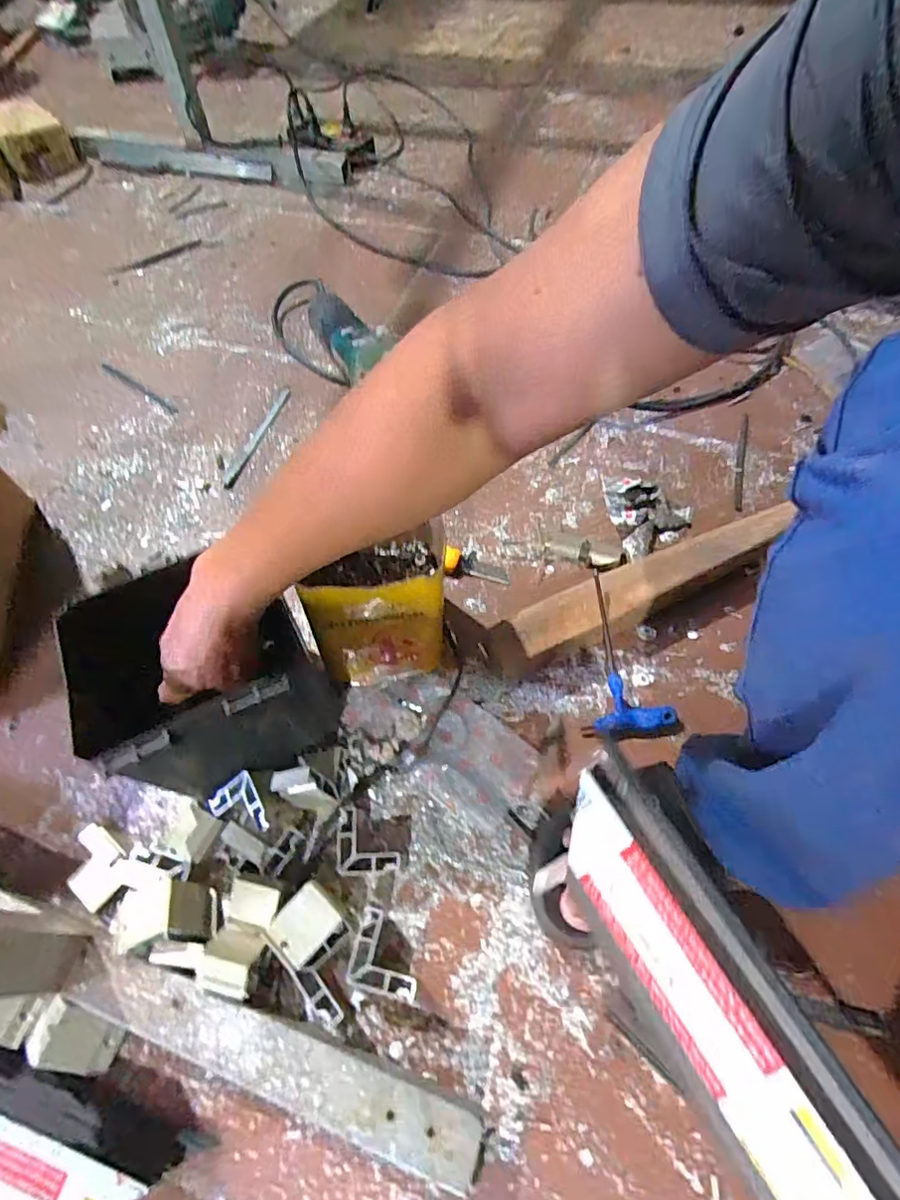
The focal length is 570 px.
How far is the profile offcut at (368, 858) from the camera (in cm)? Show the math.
Opposite edges: (353, 806), (353, 877)
Physical size: about 5.8 cm
Size in pixels = 877 - 806 = 71 px
Depth = focal length * physical size / size in pixels = 570 * 5.8 / 71 = 46.6 cm
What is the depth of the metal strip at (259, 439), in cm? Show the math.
Opposite edges: (288, 388), (223, 487)
Physical size: about 15.6 cm
Size in pixels = sqrt((288 - 223)^2 + (487 - 388)^2) = 118 px
Depth = focal length * physical size / size in pixels = 570 * 15.6 / 118 = 75.4 cm
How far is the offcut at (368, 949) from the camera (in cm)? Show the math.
Opposite edges: (381, 909), (381, 998)
Physical size: about 6.7 cm
Size in pixels = 998 - 909 = 89 px
Depth = focal length * physical size / size in pixels = 570 * 6.7 / 89 = 42.9 cm
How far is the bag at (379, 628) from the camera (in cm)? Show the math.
Opposite edges: (296, 592), (443, 592)
Physical size: about 12.8 cm
Size in pixels = 443 - 296 = 147 px
Depth = focal length * physical size / size in pixels = 570 * 12.8 / 147 = 49.6 cm
